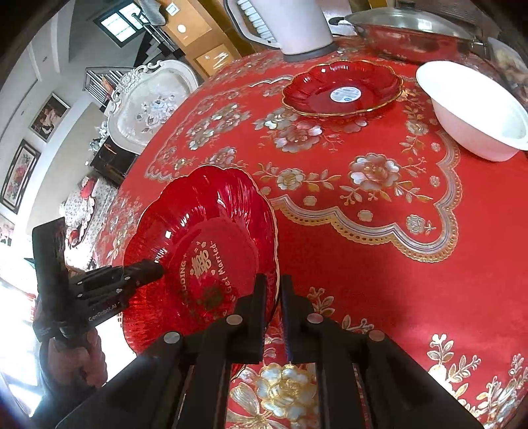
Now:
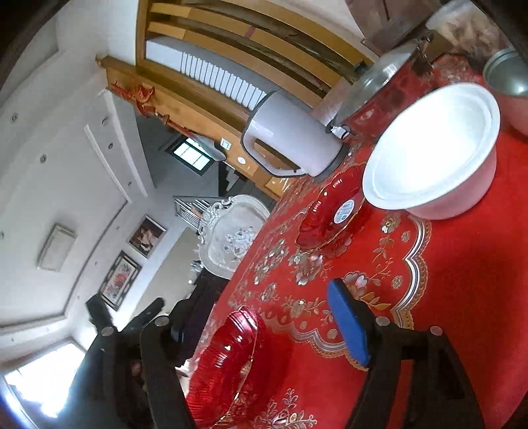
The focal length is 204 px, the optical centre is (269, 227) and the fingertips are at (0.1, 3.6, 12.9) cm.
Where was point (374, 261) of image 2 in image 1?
[403, 153]
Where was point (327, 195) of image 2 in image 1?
[325, 73]
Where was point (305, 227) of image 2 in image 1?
[293, 92]
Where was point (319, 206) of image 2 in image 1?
[311, 79]
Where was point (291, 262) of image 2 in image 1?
[261, 126]
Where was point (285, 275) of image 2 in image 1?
[252, 139]
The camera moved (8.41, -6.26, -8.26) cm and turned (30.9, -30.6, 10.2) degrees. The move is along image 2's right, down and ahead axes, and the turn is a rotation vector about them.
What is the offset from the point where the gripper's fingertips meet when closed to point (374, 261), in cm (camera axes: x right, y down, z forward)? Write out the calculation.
Match in image 1: (403, 153)
Lens distortion: too large to triangulate
Depth by eye ≈ 17.4 cm
Right of the camera ≈ 10.0 cm
Down from the camera ≈ 3.3 cm
Offset = (right, down, depth) - fingertips = (10.0, 3.3, 17.4) - (0.1, 3.6, 12.9) = (9.9, -0.3, 4.5) cm
Is that point where the fingertips would close? no
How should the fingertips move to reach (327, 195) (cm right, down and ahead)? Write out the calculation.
Match in image 1: (325, 73)
Lens distortion: significant, but it mostly cancels in the depth
With the camera's turn undone = (325, 73) rotated by (-30.9, 30.6, -10.2) degrees = (419, 170)
Shift in x = 419 - 327 = 92 px
Pixels from centre = 419 - 269 = 150 px
Depth = (focal length * move right - pixels from centre * move ahead) / shift = (204 * 8.41 - 150 * (-8.26)) / 92 = (1715.64 - (-1239)) / 92 = 2954.64 / 92 = 32.1 cm
Right of the camera ≈ 9.6 cm
Down from the camera ≈ -5.1 cm
Offset = (right, down, depth) - fingertips = (9.6, -5.1, 32.1) - (0.1, 3.6, 12.9) = (9.5, -8.7, 19.2) cm
Is that point where the fingertips would close? no
